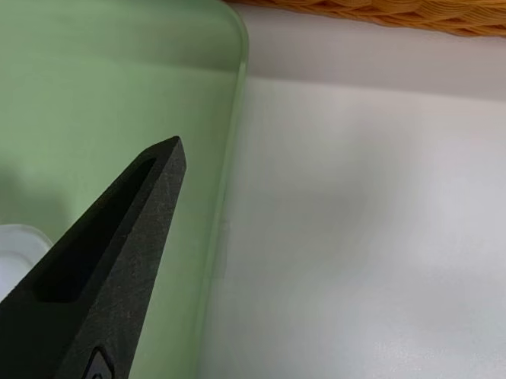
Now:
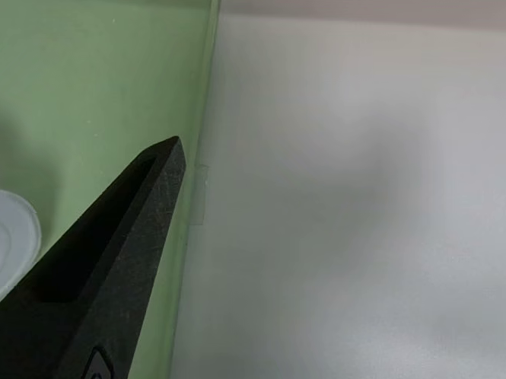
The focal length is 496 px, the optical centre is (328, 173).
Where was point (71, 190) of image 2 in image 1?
hidden
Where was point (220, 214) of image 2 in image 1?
[240, 268]
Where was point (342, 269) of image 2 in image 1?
[354, 326]
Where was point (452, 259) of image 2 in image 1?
[458, 320]
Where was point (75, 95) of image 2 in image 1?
[108, 149]
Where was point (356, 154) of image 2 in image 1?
[370, 215]
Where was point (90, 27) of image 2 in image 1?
[124, 85]
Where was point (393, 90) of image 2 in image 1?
[406, 155]
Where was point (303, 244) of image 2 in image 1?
[318, 300]
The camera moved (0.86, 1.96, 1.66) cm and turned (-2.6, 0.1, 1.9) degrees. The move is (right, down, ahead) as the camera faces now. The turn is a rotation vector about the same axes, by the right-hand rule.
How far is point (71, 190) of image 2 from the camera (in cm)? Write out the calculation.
Same point in image 1: hidden, so can't triangulate
Depth ≈ 25.1 cm
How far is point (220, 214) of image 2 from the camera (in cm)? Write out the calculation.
Same point in image 1: (240, 268)
Lens distortion: small
Without the rotation = (240, 268) rotated by (2.6, -0.1, -1.9) degrees = (243, 248)
Parallax in y = 248 - 214 = 34 px
Pixels from centre = 248 - 173 = 75 px
Depth = (focal length × move down - pixels from centre × move ahead) / parallax = (496 × 1.96 - 75 × 1.66) / 34 = (972.16 - 124.5) / 34 = 847.66 / 34 = 24.9 cm
